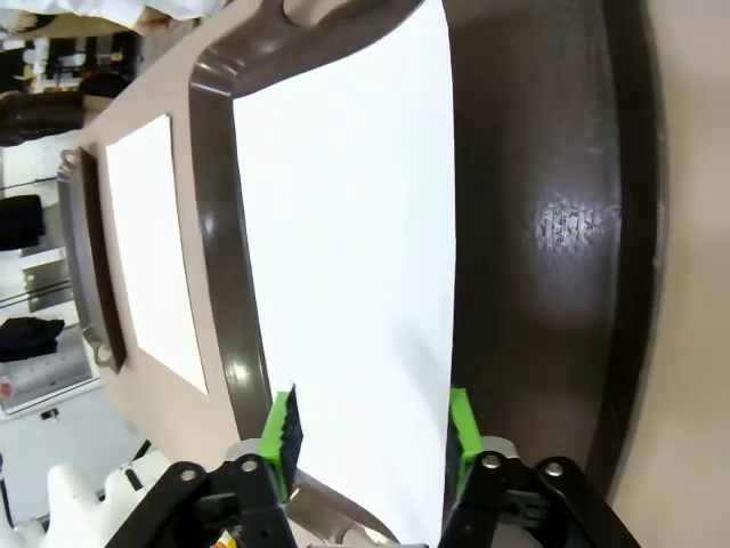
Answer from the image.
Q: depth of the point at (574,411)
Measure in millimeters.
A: 163
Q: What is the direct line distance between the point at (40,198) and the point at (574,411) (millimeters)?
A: 4429
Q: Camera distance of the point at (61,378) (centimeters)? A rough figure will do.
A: 354
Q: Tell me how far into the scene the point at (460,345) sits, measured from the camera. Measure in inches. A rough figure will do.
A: 8
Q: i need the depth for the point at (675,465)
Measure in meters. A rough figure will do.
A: 0.13
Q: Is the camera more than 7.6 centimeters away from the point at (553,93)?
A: yes
